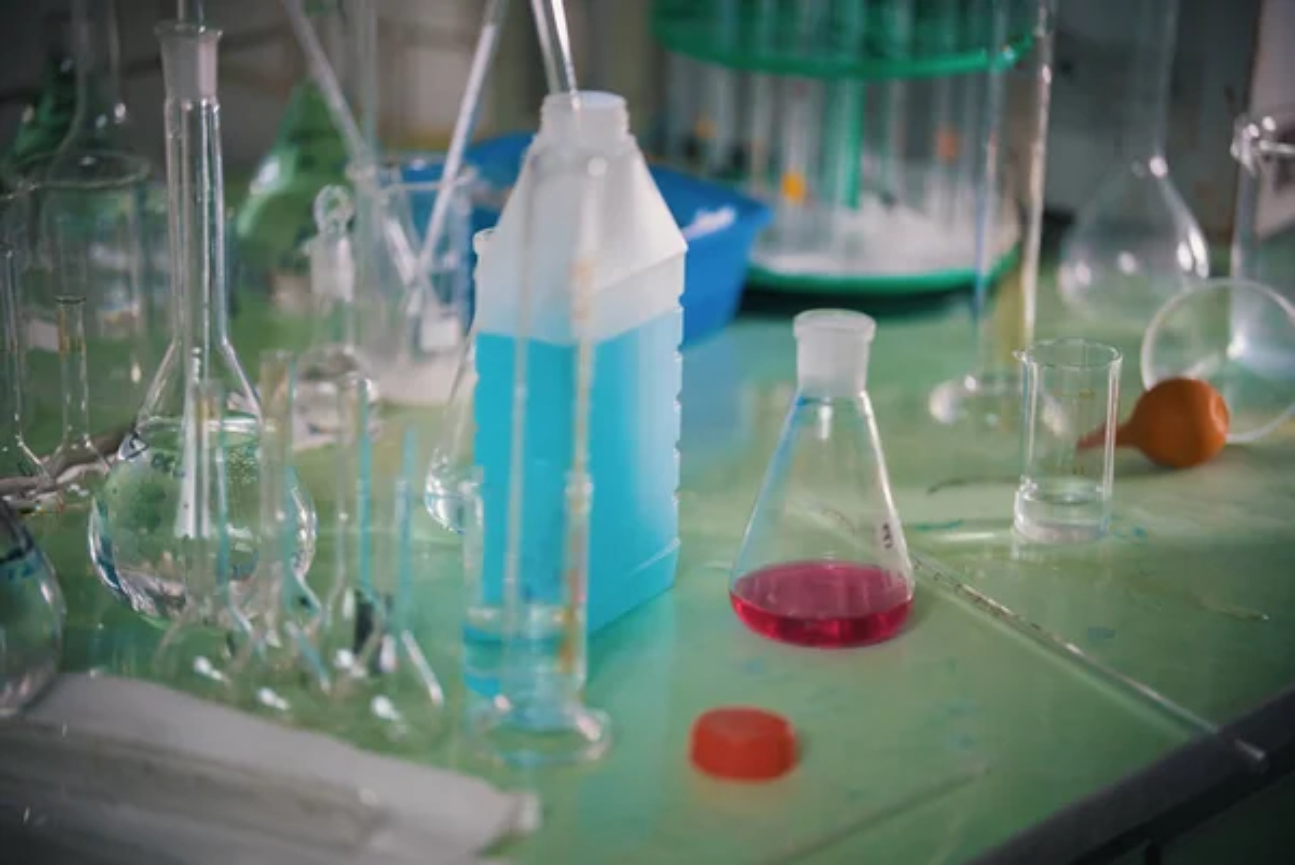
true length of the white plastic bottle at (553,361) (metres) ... 0.22
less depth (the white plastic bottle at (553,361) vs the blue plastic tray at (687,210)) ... white plastic bottle
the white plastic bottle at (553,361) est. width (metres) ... 0.08
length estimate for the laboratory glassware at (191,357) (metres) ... 0.25
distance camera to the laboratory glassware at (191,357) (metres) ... 1.29
